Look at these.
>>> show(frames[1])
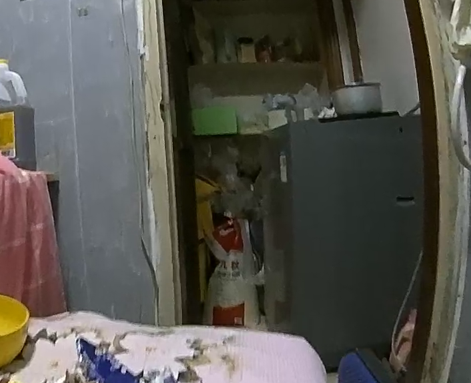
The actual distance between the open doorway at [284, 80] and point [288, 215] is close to 1.12 metres.
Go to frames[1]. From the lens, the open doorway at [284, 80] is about 2.21 metres away.
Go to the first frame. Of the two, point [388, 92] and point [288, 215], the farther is point [388, 92].
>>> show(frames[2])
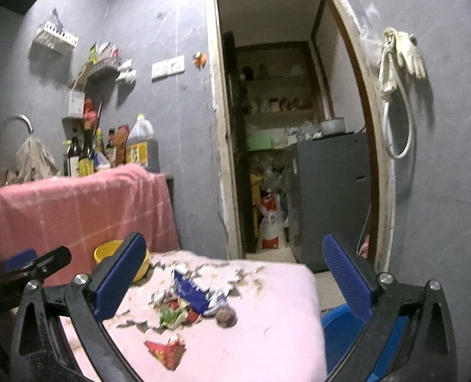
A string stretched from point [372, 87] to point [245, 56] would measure 1.72 metres.
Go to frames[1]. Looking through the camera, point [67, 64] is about 0.85 metres away.
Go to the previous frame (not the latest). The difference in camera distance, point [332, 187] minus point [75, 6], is 0.42 metres.
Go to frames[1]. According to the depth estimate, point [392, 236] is 1.29 metres from the camera.
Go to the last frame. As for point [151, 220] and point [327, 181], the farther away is point [327, 181].
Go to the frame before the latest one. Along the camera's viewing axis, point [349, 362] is 0.11 metres out.
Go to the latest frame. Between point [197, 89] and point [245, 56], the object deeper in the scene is point [245, 56].
